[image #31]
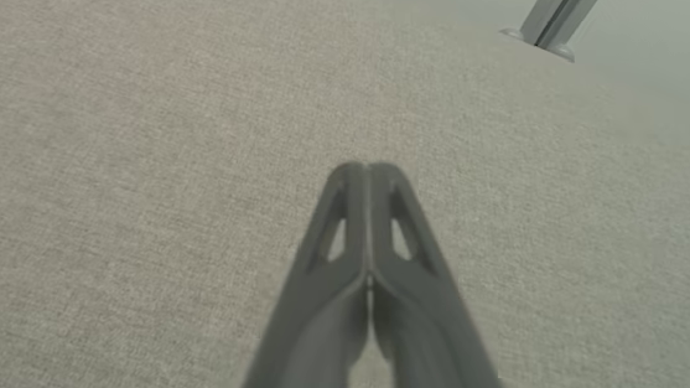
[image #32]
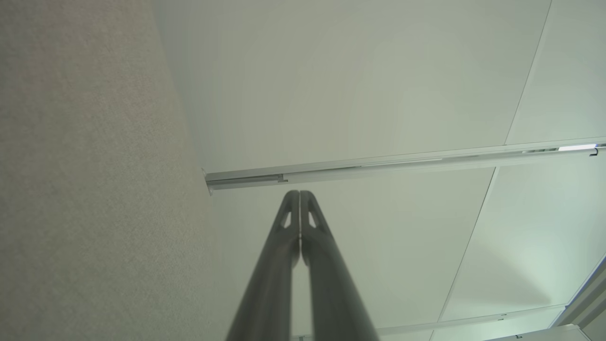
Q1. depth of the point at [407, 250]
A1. 88.5 cm.

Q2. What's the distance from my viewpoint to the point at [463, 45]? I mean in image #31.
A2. 40.4 cm.

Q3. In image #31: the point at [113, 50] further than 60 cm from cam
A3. Nope.

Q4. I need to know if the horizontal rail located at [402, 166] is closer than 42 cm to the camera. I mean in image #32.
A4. Nope.

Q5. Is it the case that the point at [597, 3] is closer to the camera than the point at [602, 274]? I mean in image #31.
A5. Nope.

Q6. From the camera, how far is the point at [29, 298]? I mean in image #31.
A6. 18.9 cm.

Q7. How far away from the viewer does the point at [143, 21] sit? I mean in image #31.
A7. 29.1 cm.

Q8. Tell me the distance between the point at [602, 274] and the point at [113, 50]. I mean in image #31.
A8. 24.3 cm.

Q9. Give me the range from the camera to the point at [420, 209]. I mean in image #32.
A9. 79.5 cm.

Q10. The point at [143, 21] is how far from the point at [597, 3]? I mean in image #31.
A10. 64.4 cm.

